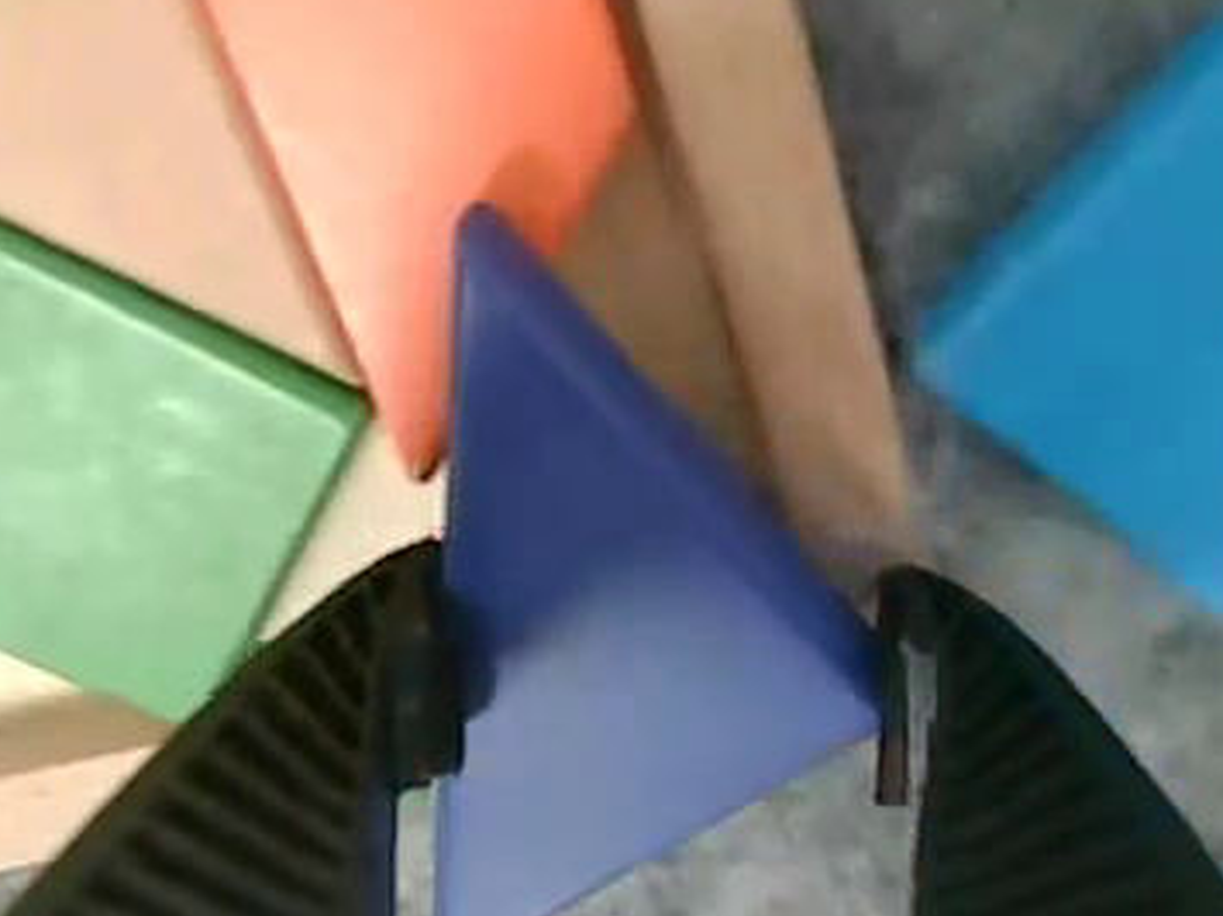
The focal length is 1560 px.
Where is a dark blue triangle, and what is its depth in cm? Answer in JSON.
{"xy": [670, 666], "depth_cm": 11.5}
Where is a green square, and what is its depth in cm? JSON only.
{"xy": [74, 470], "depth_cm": 12.8}
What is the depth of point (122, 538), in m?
0.13
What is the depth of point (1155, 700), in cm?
14.1
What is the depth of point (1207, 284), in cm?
11.5
